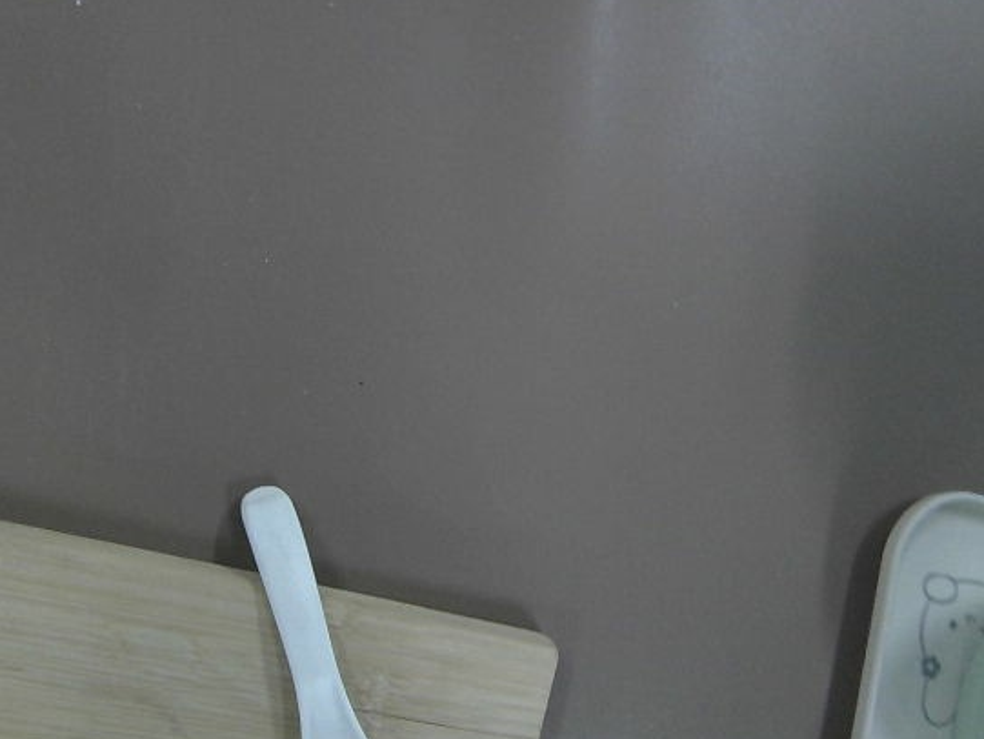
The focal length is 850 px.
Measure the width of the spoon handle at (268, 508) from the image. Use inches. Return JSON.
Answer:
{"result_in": 0.6}
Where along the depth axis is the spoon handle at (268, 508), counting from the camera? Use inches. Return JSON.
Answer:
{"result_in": 11.0}
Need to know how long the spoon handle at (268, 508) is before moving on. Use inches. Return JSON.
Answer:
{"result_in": 2.6}
